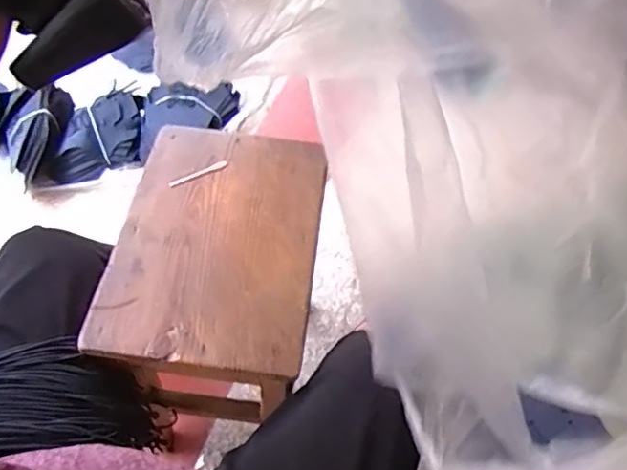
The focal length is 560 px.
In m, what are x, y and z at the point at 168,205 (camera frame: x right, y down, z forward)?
(-0.173, -0.035, 0.660)

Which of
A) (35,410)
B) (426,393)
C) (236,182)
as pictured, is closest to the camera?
(426,393)

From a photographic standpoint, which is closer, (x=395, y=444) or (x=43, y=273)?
(x=395, y=444)

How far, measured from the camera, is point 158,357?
0.560 metres

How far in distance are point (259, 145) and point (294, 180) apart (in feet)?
0.233

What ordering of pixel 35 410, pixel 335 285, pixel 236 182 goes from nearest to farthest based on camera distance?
pixel 35 410
pixel 236 182
pixel 335 285

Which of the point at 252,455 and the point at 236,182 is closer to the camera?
the point at 252,455

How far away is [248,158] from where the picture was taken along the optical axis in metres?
0.714

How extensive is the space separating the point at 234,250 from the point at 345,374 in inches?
7.68

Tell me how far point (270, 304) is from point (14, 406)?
0.261 m

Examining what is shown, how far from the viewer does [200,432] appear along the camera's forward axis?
2.959ft

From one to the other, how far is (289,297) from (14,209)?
3.178 feet

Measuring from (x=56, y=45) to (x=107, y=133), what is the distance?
1144 millimetres

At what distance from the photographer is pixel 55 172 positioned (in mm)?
1252

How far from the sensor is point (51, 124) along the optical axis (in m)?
1.281

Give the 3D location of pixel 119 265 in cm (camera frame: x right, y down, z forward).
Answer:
(-21.7, 3.4, 61.7)

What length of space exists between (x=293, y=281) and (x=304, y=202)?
4.44 inches

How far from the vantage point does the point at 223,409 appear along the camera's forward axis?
27.26 inches

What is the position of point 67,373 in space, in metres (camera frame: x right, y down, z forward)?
(-0.247, 0.139, 0.550)

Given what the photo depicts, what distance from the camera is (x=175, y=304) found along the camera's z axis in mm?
586

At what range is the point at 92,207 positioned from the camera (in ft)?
4.329

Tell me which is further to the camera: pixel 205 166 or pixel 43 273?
pixel 205 166

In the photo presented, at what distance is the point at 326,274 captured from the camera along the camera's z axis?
1.091m
